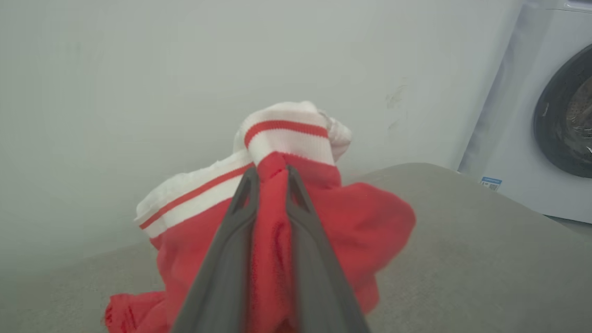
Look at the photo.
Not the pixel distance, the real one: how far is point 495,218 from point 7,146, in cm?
81.3cm or so.
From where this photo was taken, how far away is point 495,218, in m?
0.452m from the camera.
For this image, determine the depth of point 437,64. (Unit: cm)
I'd say 75.0cm.
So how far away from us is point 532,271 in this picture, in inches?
Somewhere near 13.9in.
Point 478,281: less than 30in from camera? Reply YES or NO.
YES
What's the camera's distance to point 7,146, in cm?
Maybe 35.3cm.
